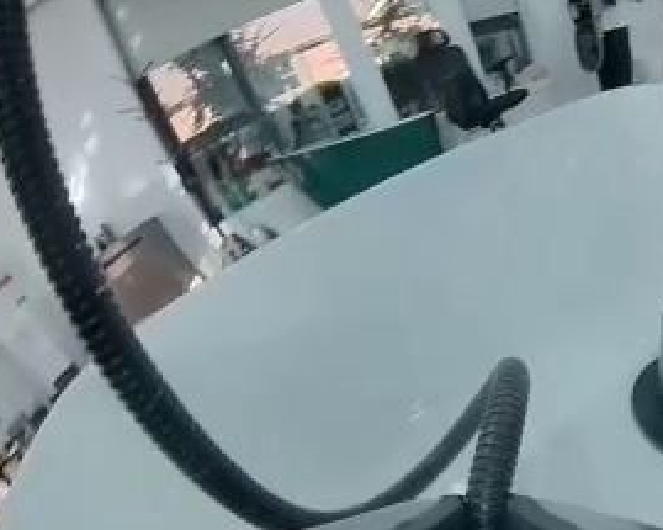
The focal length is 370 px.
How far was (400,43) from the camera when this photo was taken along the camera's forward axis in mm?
3087

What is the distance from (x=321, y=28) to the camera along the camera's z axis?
9.896ft

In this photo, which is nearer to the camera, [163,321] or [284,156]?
[163,321]

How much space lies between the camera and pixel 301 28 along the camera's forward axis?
3.003m

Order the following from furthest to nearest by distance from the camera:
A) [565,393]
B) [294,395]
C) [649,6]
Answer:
1. [649,6]
2. [294,395]
3. [565,393]

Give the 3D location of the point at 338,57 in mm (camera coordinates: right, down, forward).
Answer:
(-32, -1736, 3118)

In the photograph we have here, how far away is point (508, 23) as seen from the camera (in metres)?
3.104

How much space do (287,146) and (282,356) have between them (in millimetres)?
2866

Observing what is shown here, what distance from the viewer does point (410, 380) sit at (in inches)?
28.77

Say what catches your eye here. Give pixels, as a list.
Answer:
- hose [57, 252]

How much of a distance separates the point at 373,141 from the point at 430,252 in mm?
2010

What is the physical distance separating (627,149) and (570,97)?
329.5cm

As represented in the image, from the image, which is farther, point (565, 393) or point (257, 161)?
point (257, 161)

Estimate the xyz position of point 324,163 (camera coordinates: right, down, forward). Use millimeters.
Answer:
(-67, -677, 2612)

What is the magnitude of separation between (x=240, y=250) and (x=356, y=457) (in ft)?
5.556

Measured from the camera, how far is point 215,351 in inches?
29.02

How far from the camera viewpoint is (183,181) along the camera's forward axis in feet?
9.348

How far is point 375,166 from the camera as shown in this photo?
2.627 metres
